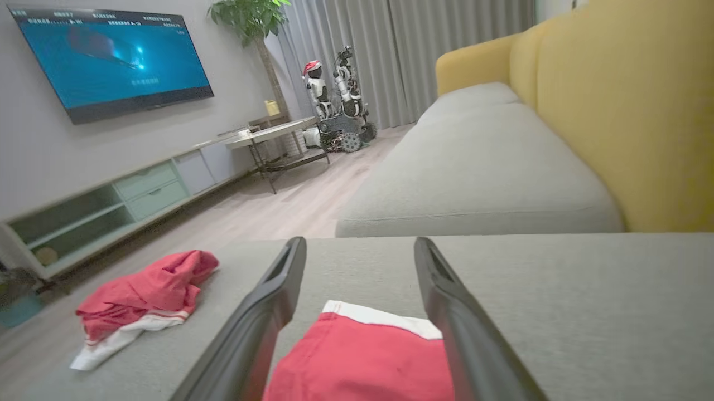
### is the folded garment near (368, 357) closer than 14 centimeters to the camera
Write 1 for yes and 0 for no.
0

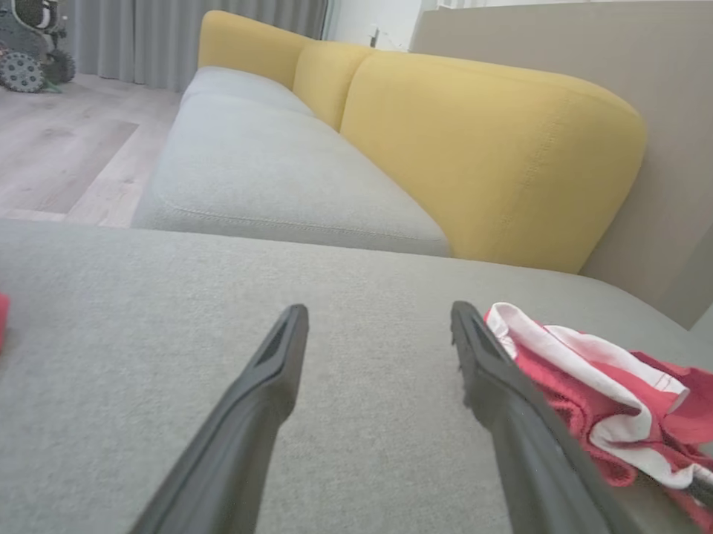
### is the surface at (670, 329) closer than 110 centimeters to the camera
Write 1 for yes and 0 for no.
1

